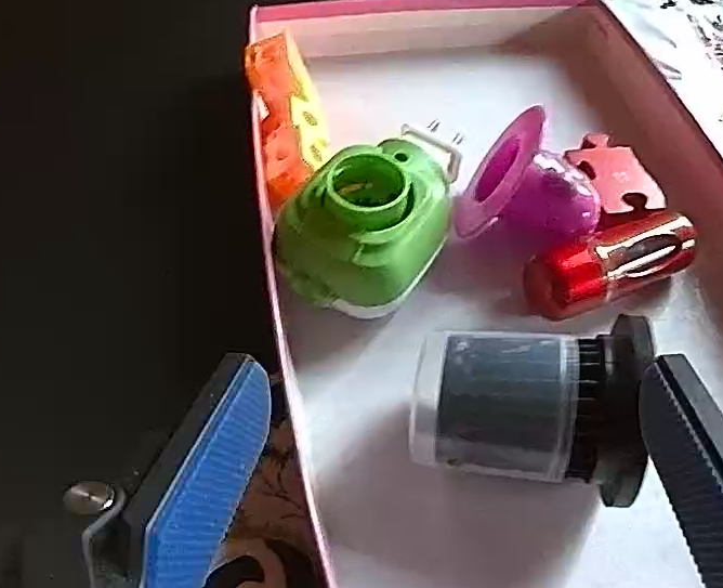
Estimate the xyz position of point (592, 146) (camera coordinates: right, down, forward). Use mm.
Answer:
(100, -63, 272)

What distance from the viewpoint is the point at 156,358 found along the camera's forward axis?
22.9cm

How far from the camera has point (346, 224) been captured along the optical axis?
0.701 feet

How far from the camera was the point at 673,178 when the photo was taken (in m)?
0.28

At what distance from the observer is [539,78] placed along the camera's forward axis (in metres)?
0.32

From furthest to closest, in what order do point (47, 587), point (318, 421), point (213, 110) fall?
point (213, 110) → point (318, 421) → point (47, 587)

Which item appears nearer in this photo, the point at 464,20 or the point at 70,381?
the point at 70,381

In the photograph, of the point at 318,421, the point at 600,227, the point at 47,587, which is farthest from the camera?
the point at 600,227

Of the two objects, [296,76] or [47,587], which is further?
[296,76]

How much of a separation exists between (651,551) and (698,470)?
0.12 metres

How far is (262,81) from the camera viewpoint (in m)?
0.26

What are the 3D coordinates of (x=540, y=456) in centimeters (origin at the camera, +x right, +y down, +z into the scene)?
(4.8, 4.6, 17.5)

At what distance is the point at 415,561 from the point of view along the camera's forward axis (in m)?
0.19

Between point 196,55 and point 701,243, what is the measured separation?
0.26 m

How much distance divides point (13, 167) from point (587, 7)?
30.4 cm

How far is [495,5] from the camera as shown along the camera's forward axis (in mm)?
315

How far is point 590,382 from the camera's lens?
171mm

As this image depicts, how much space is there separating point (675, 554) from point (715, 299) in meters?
0.11

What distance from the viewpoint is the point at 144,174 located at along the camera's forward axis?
27.7cm

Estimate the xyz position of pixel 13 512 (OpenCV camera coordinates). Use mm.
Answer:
(-117, 76, 193)

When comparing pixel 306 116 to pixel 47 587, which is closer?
pixel 47 587

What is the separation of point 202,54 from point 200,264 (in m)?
0.14

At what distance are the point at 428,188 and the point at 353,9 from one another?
131 millimetres
